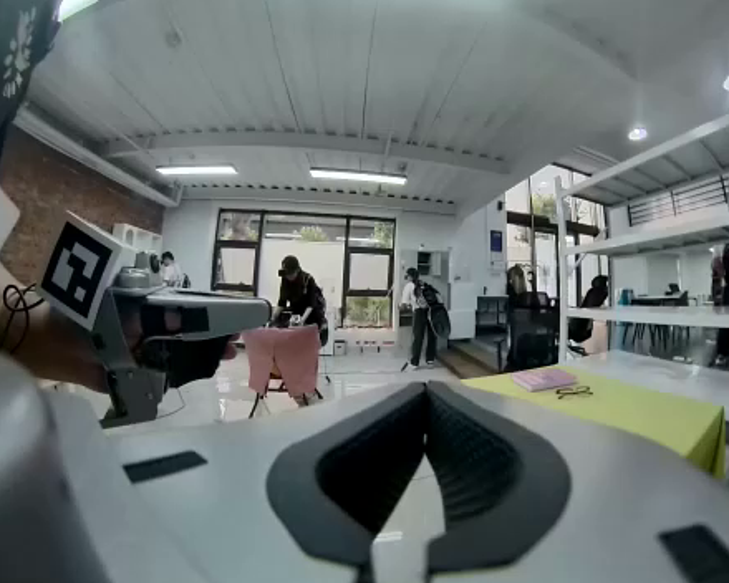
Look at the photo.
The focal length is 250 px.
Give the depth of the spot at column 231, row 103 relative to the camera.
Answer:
2066 millimeters
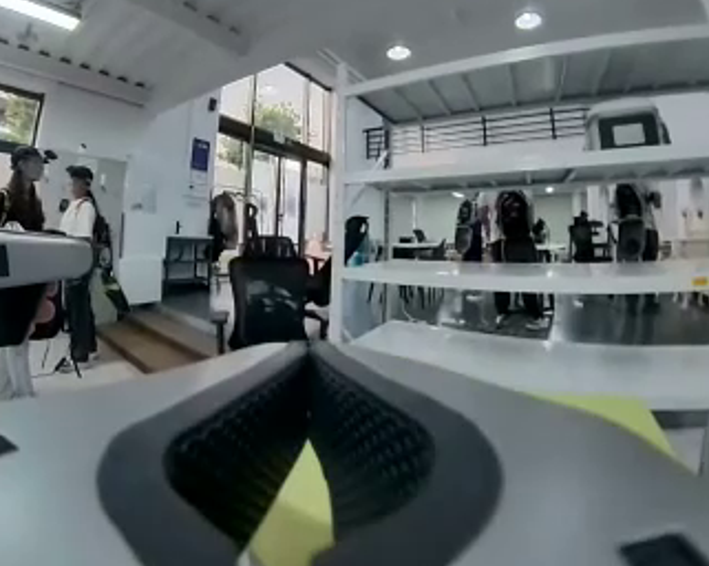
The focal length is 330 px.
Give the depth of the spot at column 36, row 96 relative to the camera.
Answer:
2231 millimeters
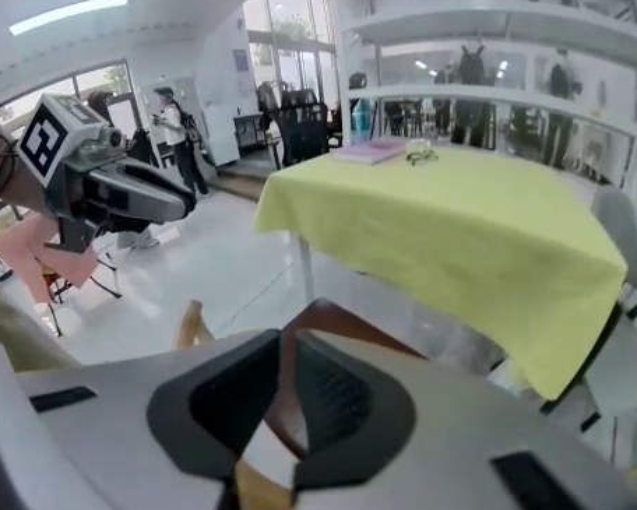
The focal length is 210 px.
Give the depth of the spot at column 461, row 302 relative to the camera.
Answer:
406 millimeters
